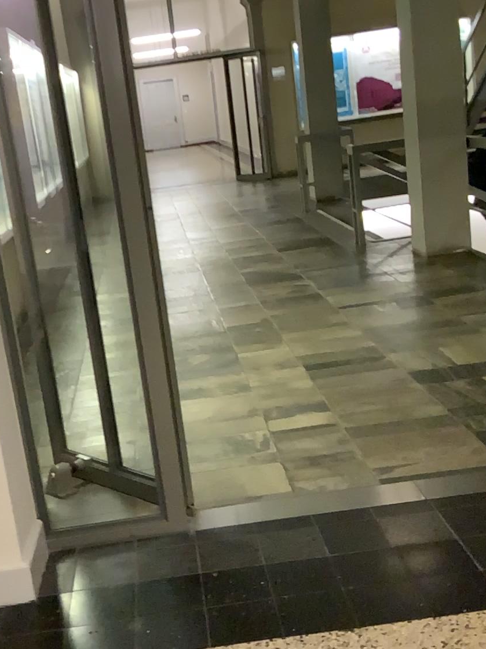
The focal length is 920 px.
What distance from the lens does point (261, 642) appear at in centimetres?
246

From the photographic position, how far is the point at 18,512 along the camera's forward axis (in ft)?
9.07

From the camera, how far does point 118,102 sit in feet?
9.25

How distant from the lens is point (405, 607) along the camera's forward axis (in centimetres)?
255

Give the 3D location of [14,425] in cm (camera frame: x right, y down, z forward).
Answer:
(-70, 31, 277)

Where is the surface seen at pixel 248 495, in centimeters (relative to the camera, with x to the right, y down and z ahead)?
(2, 62, 338)

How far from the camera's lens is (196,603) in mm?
2682

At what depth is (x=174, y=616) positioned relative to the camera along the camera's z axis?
262cm

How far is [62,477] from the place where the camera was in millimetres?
3616

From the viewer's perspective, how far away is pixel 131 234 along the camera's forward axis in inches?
114

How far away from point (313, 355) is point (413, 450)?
1.44 m

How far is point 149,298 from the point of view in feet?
9.92

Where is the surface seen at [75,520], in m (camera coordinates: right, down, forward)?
(-0.60, 0.71, 3.28)
